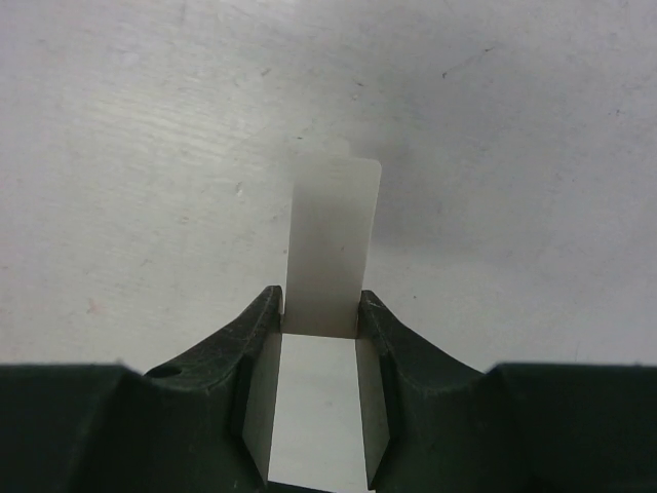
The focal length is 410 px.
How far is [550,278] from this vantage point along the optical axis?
0.208 m

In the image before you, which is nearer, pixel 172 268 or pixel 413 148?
pixel 413 148

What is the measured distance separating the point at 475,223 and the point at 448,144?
4.2 cm

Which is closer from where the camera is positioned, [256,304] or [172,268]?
[256,304]

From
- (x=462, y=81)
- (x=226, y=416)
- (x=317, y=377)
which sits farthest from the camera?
(x=317, y=377)

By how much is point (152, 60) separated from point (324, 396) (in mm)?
202

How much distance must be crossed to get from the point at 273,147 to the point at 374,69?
52mm

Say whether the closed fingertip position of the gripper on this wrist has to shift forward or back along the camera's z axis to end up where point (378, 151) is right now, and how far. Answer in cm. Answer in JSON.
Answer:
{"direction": "forward", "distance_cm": 2.4}

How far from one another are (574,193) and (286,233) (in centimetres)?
13.4

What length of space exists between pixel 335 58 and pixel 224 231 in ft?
0.300

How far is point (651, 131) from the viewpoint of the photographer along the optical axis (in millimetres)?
171

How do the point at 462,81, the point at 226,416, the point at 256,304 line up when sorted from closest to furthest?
the point at 226,416 → the point at 256,304 → the point at 462,81

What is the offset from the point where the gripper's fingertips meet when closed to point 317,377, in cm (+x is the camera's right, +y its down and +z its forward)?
(-0.2, 6.0, 9.2)

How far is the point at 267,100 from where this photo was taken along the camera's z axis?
16.3cm

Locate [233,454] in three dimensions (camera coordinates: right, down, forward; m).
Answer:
(-0.015, 0.034, 0.064)

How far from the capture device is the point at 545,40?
0.503 feet

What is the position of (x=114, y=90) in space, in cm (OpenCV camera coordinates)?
(-8.5, -6.2, 16.0)

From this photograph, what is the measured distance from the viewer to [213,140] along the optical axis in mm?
171

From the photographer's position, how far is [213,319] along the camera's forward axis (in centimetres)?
21.8

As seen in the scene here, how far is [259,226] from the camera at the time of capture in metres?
0.191

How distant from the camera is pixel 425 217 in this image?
0.622 ft

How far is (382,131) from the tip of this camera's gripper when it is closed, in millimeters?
74

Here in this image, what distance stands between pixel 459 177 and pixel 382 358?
0.122 metres

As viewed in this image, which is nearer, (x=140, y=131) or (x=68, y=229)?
(x=140, y=131)

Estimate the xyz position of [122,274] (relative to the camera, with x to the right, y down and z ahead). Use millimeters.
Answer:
(-103, 15, 204)

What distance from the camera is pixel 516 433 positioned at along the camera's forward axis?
3.1 cm

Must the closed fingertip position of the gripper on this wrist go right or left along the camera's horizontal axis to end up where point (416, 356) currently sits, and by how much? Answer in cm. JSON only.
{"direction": "right", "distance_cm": 2.1}
